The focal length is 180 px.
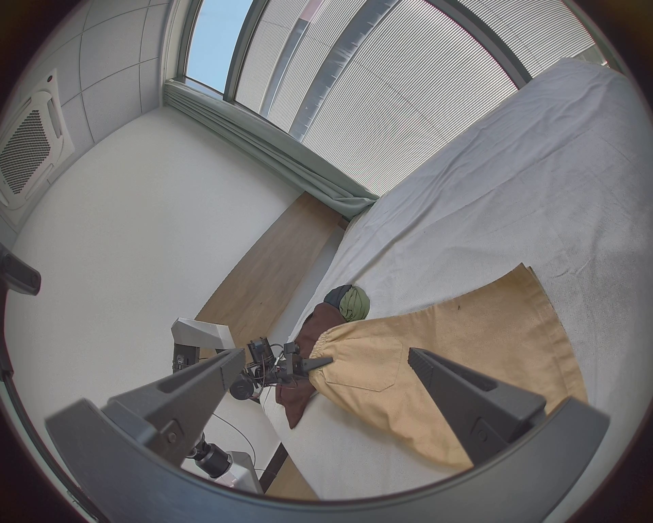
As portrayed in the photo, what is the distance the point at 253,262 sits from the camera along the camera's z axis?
3.435 ft

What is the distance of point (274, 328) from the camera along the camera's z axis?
0.969m

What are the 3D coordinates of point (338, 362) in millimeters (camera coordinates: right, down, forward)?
(26, 203, 327)

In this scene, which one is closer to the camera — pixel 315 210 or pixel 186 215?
pixel 186 215

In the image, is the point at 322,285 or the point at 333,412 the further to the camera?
the point at 322,285

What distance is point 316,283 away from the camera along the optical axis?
1.199 metres

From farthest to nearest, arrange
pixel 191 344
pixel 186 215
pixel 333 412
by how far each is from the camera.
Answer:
pixel 186 215, pixel 333 412, pixel 191 344

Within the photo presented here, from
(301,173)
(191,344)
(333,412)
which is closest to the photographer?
(191,344)

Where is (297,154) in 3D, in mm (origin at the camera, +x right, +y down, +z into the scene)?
(-210, -805, 1189)

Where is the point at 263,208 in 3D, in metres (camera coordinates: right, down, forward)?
(-0.465, -0.399, 1.244)

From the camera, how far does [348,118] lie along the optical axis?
38.20 inches

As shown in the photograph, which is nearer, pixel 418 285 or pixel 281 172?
pixel 418 285

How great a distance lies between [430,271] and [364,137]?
3.496 feet

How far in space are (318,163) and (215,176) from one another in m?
0.803

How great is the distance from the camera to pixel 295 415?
0.425 meters

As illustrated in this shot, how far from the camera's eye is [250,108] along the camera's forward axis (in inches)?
45.23

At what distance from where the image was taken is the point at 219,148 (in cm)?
123.3

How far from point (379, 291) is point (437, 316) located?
27.3cm

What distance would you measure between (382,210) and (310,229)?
1.853 ft

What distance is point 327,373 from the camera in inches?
12.35

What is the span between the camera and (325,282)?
101.3 centimetres

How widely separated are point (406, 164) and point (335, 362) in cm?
124.0

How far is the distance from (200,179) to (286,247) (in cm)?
85.5
